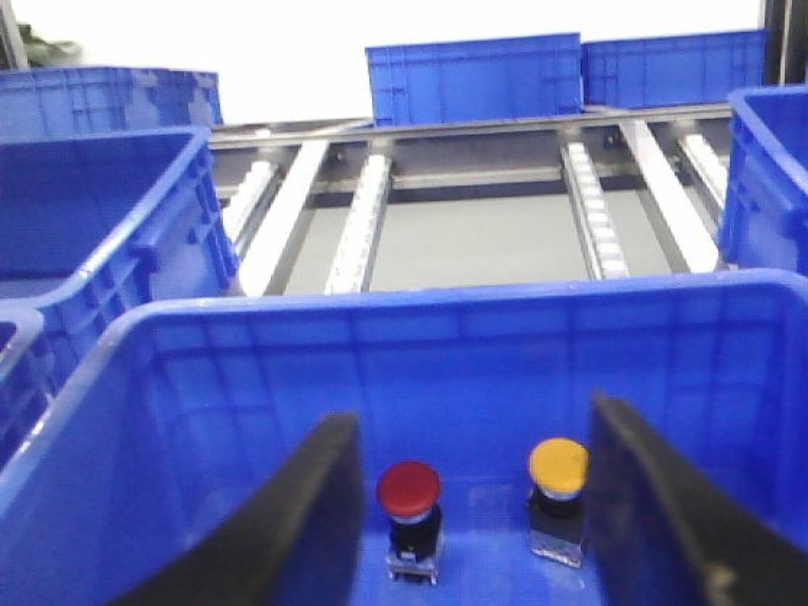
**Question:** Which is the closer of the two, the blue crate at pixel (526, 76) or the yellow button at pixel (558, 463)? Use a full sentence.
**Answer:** The blue crate at pixel (526, 76) and the yellow button at pixel (558, 463) differ in depth, and the closer of them is the yellow button.

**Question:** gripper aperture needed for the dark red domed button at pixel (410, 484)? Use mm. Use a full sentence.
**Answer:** A grasp on the dark red domed button at pixel (410, 484) requires a jaw opening of about 37 mm.

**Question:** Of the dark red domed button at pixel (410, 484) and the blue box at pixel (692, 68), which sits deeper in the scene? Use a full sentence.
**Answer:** Between the dark red domed button at pixel (410, 484) and the blue box at pixel (692, 68), the more distant from the lens is the blue box.

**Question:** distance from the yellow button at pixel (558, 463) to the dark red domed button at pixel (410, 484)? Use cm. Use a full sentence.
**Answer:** The distance from the yellow button at pixel (558, 463) to the dark red domed button at pixel (410, 484) is 9.0 cm.

